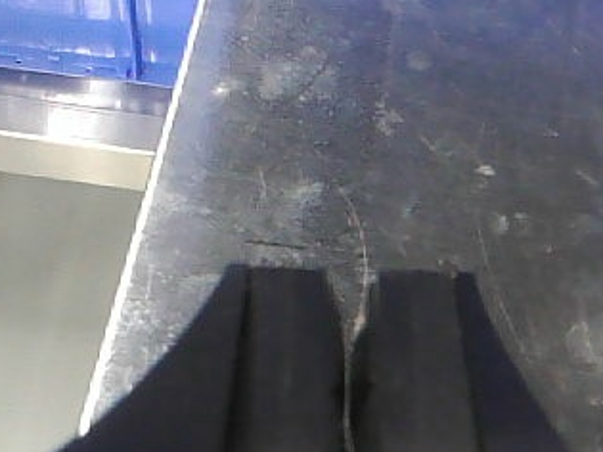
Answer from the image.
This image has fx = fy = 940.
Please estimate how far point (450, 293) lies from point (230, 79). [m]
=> 0.198
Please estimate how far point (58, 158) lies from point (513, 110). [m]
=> 0.558
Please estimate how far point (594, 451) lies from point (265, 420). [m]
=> 0.171
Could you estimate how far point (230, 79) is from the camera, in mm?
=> 295
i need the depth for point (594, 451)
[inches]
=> 9.5
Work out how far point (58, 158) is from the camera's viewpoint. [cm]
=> 78.2
